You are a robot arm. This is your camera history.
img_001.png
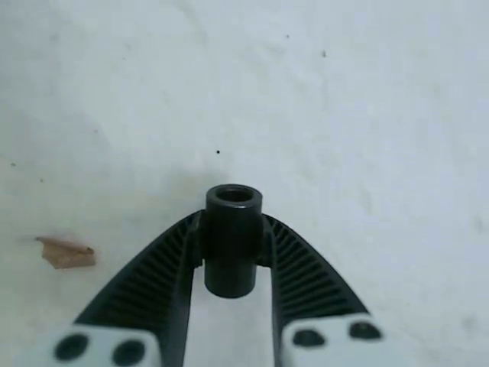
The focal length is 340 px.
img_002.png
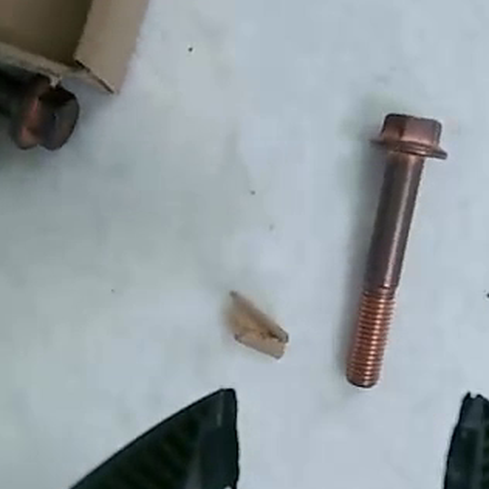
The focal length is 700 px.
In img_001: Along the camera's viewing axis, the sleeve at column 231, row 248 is 12cm out.
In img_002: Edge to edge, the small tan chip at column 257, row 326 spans 1cm.
